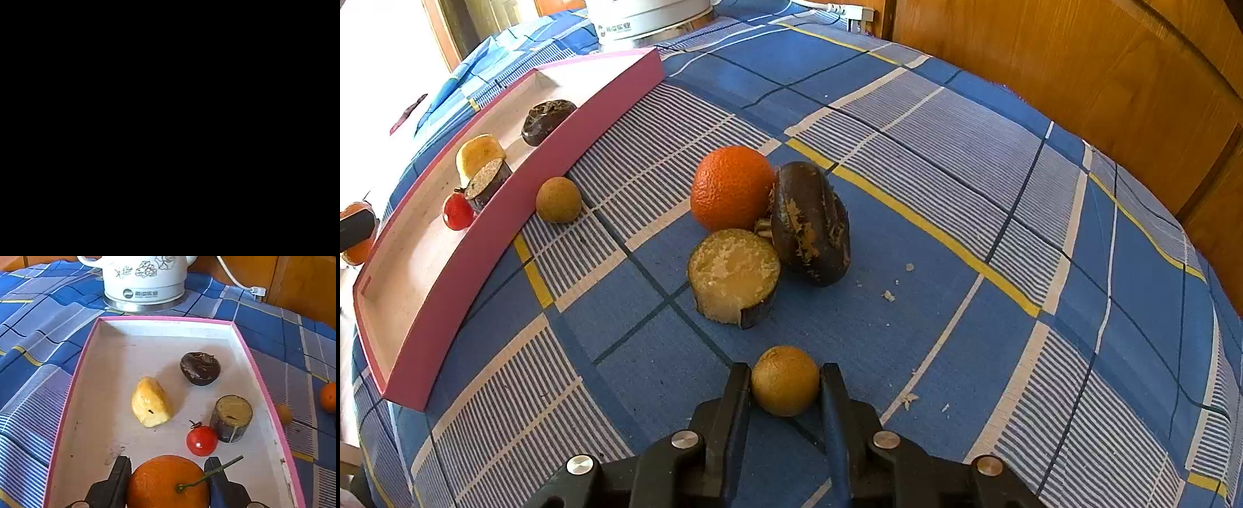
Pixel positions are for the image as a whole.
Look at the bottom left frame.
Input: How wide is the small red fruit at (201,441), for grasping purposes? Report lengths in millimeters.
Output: about 26 millimeters
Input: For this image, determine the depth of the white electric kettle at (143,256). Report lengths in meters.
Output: about 0.305 meters
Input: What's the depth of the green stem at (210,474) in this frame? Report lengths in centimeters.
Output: about 9.6 centimeters
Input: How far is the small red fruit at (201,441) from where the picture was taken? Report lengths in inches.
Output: about 7.3 inches
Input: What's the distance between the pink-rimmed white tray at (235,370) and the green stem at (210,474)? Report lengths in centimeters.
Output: about 20.5 centimeters
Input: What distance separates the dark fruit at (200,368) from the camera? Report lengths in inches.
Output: about 9.6 inches
